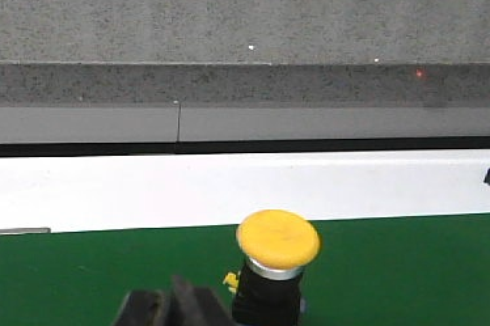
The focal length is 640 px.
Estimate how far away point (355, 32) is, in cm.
61.9
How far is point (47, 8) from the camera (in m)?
0.638
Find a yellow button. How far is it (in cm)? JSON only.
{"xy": [274, 237], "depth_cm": 29.9}
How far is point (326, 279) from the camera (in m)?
0.381
